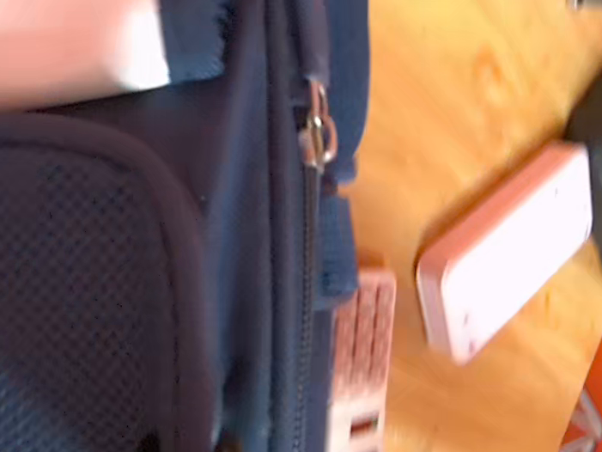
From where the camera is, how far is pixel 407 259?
1.573 ft

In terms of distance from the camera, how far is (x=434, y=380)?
0.541 m

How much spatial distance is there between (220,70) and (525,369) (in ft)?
1.964

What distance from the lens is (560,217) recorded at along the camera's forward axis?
551mm

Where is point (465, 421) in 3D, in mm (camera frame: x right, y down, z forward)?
(138, 157, 586)

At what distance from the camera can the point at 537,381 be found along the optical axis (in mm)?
659

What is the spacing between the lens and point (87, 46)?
0.328 ft

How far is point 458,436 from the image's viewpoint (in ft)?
1.916

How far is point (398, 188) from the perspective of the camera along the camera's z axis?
45.2cm

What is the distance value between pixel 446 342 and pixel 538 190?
0.461 ft

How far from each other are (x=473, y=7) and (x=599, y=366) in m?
0.515

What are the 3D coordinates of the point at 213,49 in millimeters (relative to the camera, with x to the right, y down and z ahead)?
(-16, -31, 103)

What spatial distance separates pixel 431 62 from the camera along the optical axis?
1.452 ft

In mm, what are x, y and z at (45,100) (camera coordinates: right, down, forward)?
(-48, -22, 101)

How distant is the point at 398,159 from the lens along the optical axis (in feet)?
1.457
